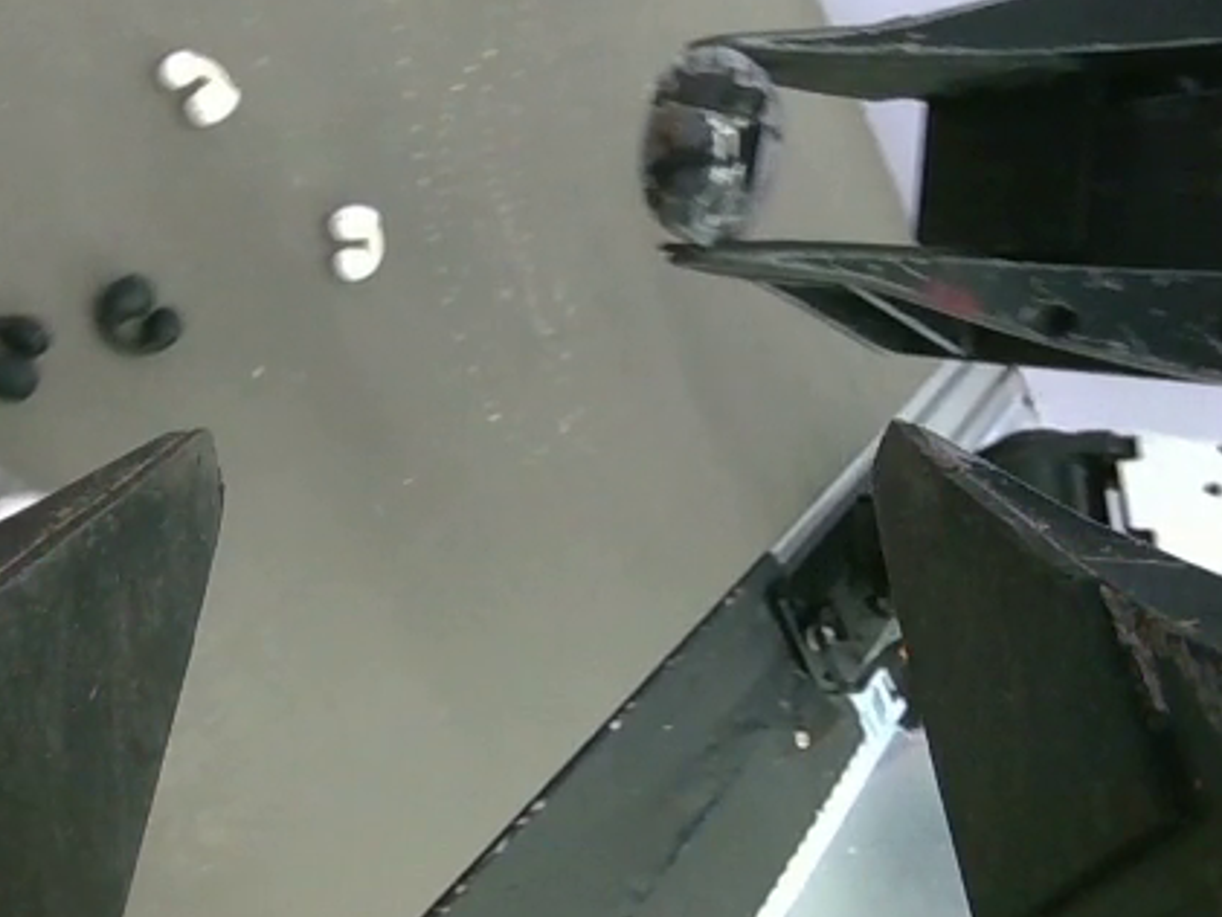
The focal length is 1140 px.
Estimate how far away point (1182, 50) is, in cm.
22.1
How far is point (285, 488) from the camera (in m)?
0.391
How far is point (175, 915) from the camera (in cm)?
32.7
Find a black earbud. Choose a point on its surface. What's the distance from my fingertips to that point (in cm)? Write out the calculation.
Where the fingertips would meet: at (541, 455), depth ≈ 14.9 cm
Black earbud: at (143, 329), depth ≈ 36.4 cm
Forward = object depth - fingertip depth = 36.4 - 14.9 = 21.5 cm
Right of the fingertips ≈ -12.7 cm
Down from the fingertips ≈ -1.3 cm
Straight-line distance = √(forward² + right² + down²) = √(21.5² + (-12.7)² + (-1.3)²) = 25.0 cm
